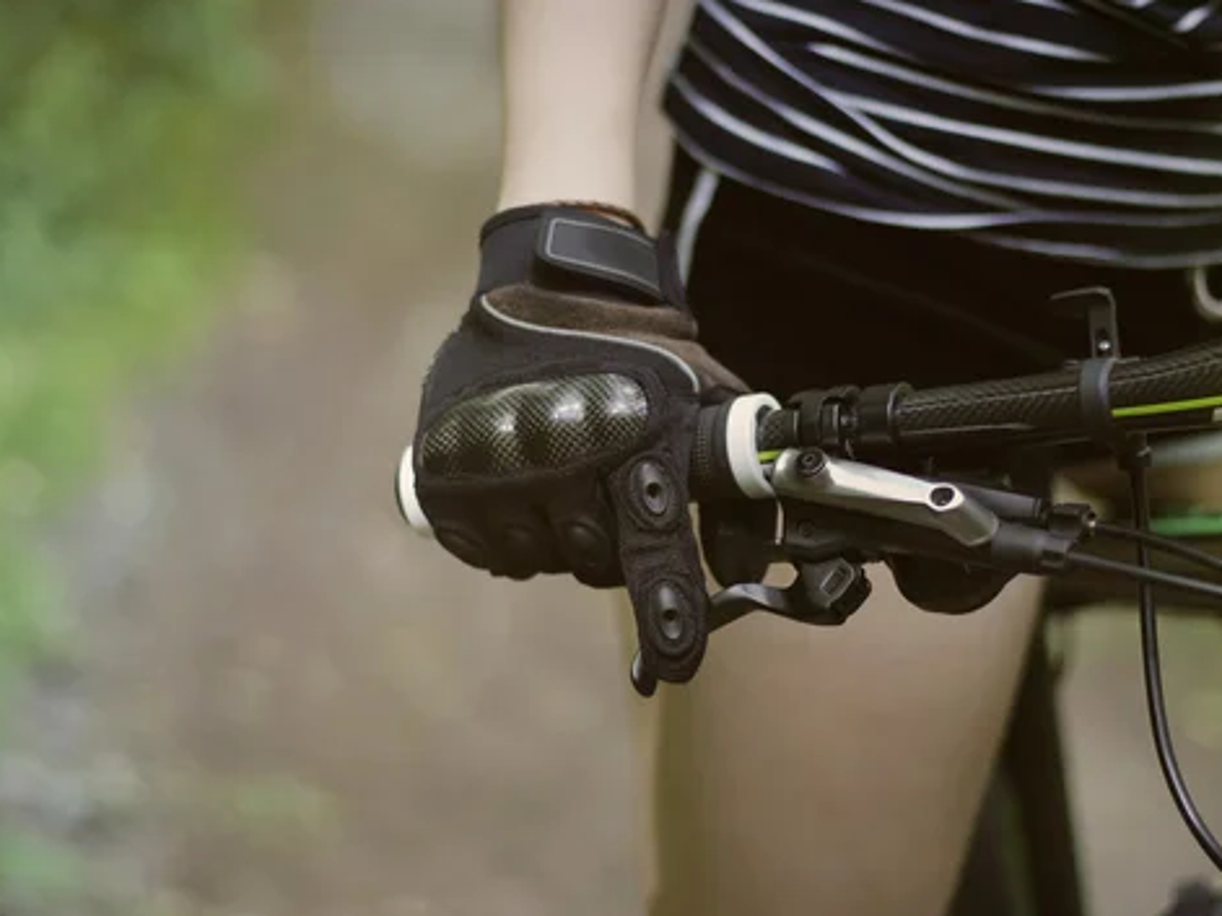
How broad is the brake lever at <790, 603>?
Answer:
around 1.6 centimetres
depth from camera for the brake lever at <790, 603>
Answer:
around 96.0 centimetres
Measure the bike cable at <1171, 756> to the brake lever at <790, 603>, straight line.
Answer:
around 15.0 centimetres
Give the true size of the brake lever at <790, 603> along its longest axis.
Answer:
around 9.0 centimetres
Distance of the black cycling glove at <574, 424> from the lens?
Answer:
around 96.2 centimetres
